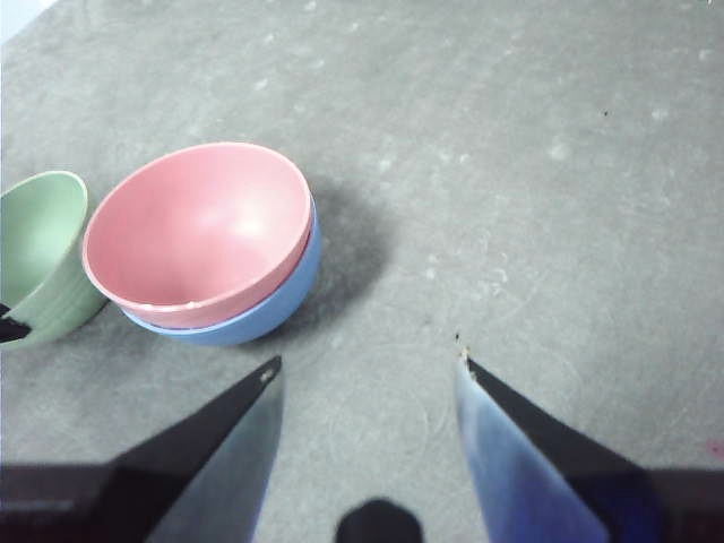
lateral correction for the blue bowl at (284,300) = Left
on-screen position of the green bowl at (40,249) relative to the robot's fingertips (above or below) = Above
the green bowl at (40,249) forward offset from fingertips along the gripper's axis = 32.3cm
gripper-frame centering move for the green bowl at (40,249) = Left 29.8cm / down 7.8cm
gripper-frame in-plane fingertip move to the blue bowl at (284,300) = Left 5.4cm / down 6.1cm
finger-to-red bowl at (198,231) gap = 30.9cm
